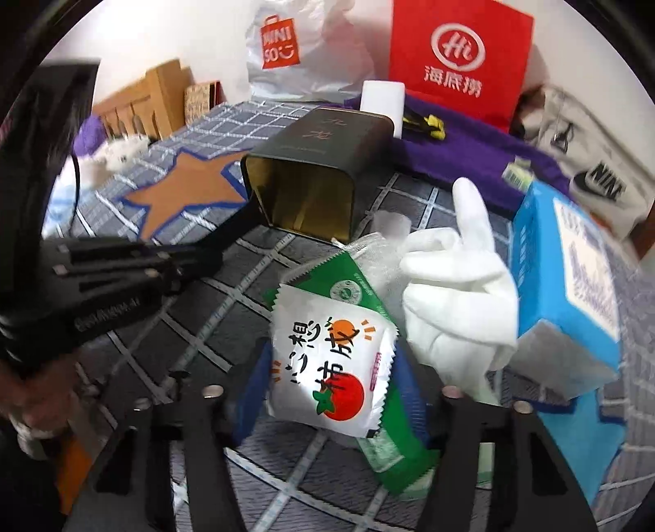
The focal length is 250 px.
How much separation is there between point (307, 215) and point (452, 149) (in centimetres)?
25.2

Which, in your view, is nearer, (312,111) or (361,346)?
(361,346)

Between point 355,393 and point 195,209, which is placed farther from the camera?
point 195,209

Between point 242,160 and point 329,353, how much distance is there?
0.131 m

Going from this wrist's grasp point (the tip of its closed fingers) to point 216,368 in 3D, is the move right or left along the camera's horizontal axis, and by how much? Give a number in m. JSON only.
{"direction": "left", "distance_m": 0.065}

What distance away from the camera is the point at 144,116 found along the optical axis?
2.199ft

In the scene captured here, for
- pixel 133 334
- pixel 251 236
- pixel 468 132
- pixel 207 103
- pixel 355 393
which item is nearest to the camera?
pixel 355 393

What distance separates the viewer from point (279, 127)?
30.4cm

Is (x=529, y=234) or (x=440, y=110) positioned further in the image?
(x=440, y=110)

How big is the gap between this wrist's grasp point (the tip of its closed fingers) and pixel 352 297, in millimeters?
29

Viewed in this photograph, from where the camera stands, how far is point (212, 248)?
15.5 cm

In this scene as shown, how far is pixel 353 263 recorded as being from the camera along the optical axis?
0.447 ft

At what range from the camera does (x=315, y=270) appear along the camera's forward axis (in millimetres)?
134

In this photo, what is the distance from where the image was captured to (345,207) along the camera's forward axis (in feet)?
0.487

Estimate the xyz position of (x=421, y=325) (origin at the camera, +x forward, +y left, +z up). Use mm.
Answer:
(119, -44, -23)

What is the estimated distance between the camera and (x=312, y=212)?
0.527 ft

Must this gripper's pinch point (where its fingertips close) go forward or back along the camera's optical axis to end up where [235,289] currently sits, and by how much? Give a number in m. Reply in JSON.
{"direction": "forward", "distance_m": 0.022}

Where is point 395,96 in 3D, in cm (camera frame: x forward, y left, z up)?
(22.9, -7.2, 20.9)

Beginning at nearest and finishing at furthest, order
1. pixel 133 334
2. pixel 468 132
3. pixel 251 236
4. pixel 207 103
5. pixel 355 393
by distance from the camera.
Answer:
pixel 355 393 < pixel 133 334 < pixel 251 236 < pixel 468 132 < pixel 207 103

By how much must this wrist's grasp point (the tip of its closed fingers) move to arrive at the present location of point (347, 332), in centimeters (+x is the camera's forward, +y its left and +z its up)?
(-2.4, -0.5, 1.3)

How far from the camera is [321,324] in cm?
10.8

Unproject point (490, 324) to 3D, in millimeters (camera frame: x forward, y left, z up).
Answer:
(99, -73, -21)

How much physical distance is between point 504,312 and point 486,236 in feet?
0.158

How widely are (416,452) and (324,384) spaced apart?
54mm

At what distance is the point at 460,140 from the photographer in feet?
1.001

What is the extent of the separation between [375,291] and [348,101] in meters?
0.289

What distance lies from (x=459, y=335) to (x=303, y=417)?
81 millimetres
